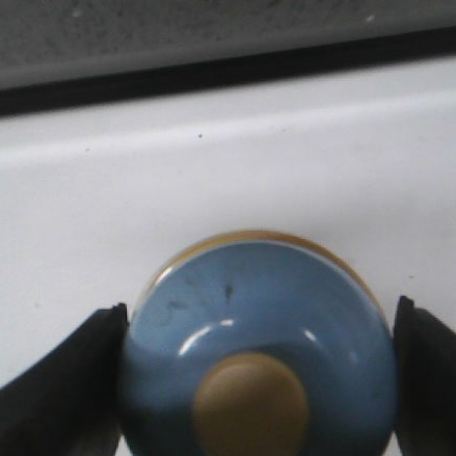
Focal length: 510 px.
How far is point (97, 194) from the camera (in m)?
0.223
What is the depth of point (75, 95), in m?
0.224
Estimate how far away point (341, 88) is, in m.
0.228
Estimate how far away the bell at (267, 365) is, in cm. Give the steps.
True span ≈ 5.2 cm
Edges: (122, 365), (395, 365)
Span in pixels = 395 - 122 = 273 px
Depth = focal length · true span / span in pixels = 510 · 5.2 / 273 = 9.7 cm
